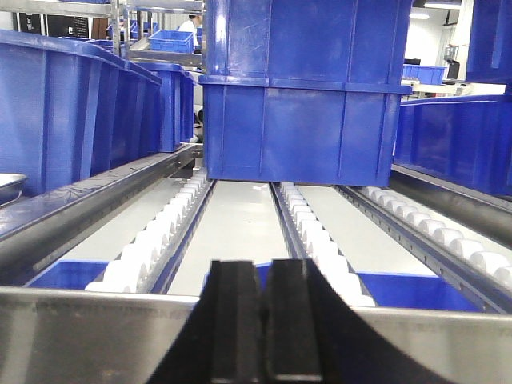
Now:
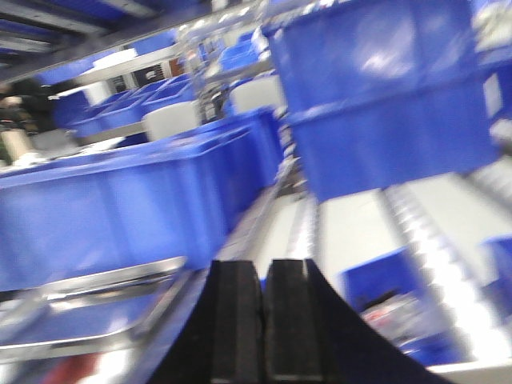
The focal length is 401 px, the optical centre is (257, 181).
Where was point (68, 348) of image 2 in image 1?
out of view
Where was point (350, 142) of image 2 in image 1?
[263, 123]
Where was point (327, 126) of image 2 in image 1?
[244, 101]
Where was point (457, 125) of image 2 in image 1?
[366, 137]
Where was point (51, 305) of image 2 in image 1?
out of view
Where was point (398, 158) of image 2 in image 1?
[305, 153]
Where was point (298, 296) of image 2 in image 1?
on the gripper
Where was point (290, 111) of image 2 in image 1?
[209, 70]
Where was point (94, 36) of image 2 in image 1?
out of view
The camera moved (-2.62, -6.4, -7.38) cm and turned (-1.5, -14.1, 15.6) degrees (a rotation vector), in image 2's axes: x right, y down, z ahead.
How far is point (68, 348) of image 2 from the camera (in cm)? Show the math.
Same point in image 1: out of view, so can't triangulate
Depth ≈ 38.9 cm
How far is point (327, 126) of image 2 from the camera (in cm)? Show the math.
Same point in image 1: (244, 101)
Lens distortion: small
With the camera's turn undone = (244, 101) rotated by (1.5, 14.1, -15.6) degrees = (320, 82)
Parallax in y = 82 - 126 = -44 px
Pixels from centre = 82 - 181 = -99 px
Depth = (focal length × move down - pixels from centre × move ahead) / parallax = (401 × (-6.4) - (-99) × (-7.38)) / (-44) = (-2566.4 - 730.62) / (-44) = -3297.02 / (-44) = 74.9 cm
